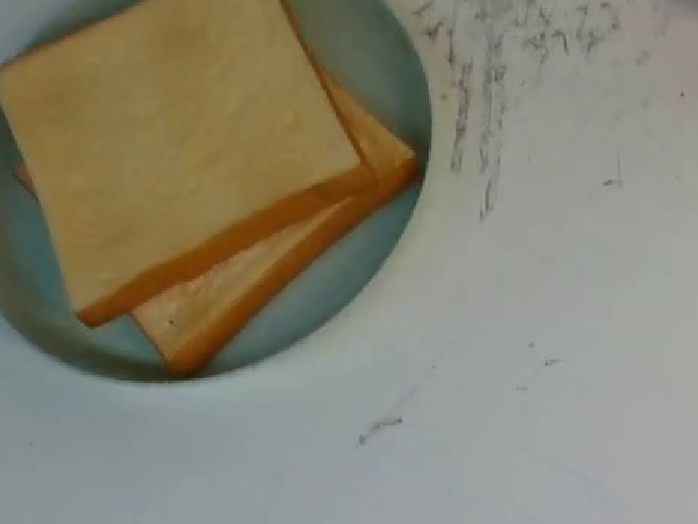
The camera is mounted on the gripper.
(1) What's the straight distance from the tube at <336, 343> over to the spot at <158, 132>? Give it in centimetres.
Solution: tube not visible
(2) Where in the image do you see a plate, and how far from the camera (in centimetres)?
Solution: <12, 251>, 53.2 centimetres
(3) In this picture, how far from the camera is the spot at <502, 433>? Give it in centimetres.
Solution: approx. 46.3 centimetres
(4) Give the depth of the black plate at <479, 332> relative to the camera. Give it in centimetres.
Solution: not found
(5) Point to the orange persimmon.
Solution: not found
